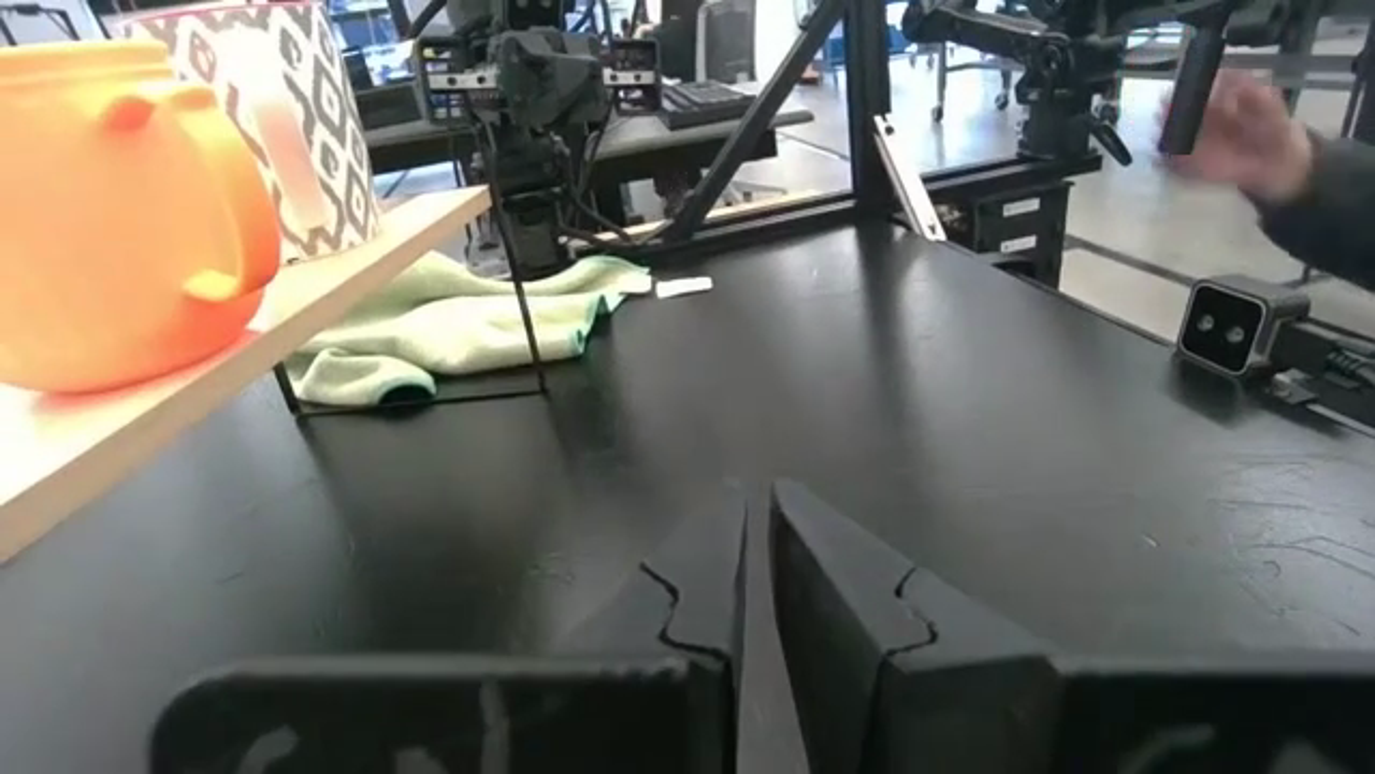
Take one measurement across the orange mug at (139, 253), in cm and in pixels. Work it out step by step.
Physical size ≈ 9.6 cm
Opposite edges: (139, 41), (139, 379)
Size in pixels = 379 − 41 = 338 px
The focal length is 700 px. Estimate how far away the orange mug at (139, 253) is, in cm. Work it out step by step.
Distance from the camera = focal length × physical size ÷ size in pixels = 700 × 9.6 ÷ 338 = 19.9 cm
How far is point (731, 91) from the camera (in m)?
1.196
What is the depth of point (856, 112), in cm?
72.9
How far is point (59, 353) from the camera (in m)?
0.195
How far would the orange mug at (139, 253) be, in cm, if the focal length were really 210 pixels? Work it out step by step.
Distance from the camera = focal length × physical size ÷ size in pixels = 210 × 9.6 ÷ 338 = 6.0 cm
